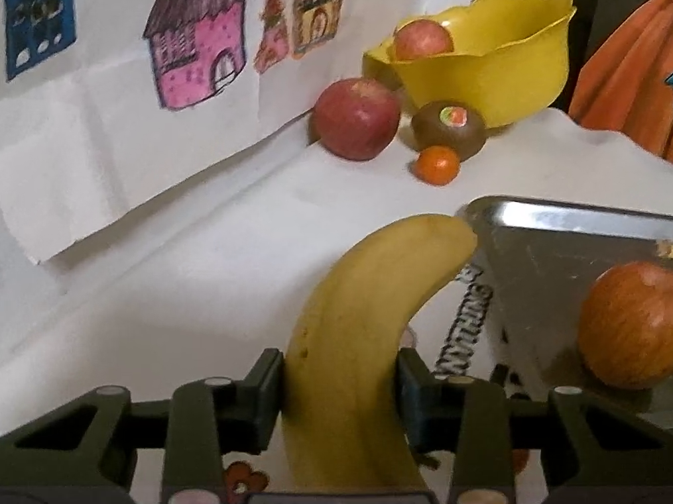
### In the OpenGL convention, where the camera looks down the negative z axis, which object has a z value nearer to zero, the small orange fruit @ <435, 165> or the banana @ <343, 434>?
the banana

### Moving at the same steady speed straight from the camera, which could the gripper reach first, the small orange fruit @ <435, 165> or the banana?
the banana

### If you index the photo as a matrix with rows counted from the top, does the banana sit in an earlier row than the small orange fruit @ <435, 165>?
no

